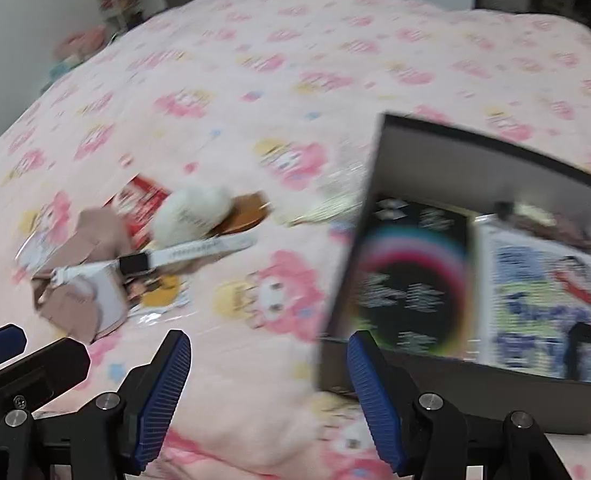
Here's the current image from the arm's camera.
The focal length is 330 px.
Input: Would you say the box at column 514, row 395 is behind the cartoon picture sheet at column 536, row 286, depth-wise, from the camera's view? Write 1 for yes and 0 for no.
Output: 0
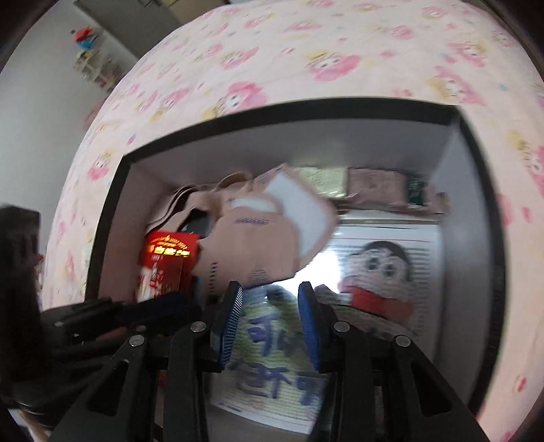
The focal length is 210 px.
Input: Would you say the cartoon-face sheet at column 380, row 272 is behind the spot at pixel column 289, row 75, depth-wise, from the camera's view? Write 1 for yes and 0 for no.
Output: 0
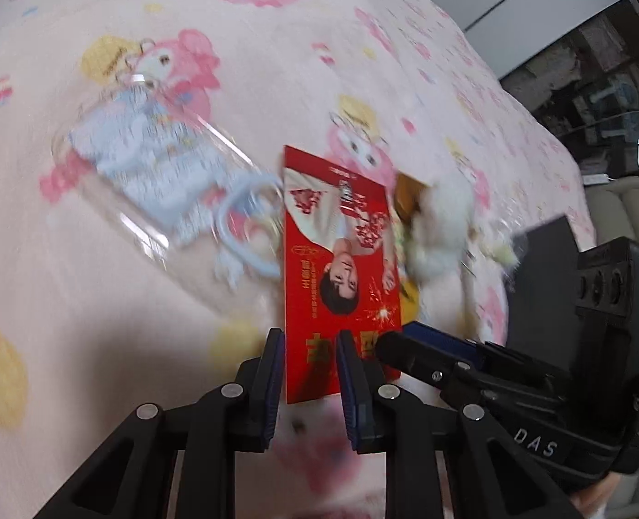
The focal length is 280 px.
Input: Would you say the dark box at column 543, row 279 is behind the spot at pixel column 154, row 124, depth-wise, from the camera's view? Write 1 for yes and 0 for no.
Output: 1
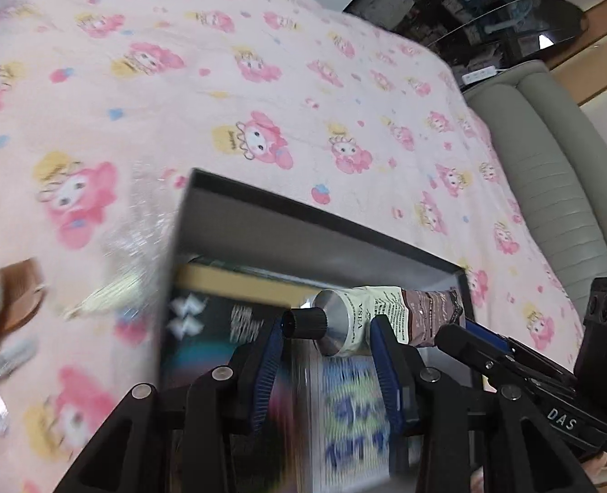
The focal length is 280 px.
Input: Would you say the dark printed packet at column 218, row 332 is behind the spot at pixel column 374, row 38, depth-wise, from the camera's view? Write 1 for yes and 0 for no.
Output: 0
